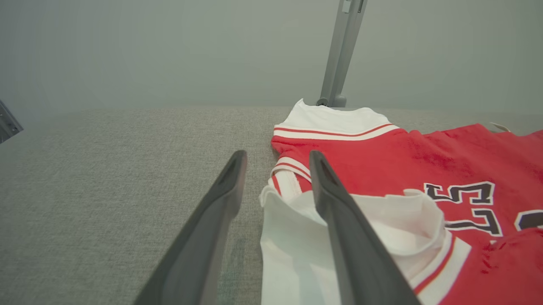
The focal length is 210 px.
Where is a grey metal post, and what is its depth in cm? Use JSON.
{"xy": [341, 51], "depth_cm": 56.2}
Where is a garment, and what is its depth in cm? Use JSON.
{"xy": [382, 153], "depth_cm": 22.9}
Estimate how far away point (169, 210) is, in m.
0.166
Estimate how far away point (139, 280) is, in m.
0.127
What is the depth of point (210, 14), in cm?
47.6
